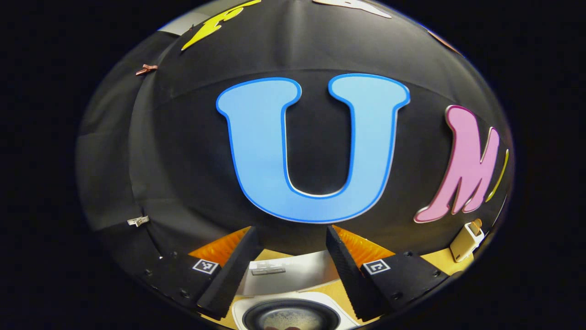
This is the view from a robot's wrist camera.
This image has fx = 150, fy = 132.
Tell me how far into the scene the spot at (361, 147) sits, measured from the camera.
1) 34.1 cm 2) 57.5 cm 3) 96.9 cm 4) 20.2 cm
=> 4) 20.2 cm
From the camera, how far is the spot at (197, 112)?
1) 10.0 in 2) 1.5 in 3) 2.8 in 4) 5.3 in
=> 1) 10.0 in
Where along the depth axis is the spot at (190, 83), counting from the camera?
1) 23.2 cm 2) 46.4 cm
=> 1) 23.2 cm
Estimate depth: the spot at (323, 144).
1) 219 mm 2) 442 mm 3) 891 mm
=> 1) 219 mm
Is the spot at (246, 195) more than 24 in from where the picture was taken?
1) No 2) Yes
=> 1) No
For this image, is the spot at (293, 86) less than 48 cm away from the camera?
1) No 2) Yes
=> 2) Yes
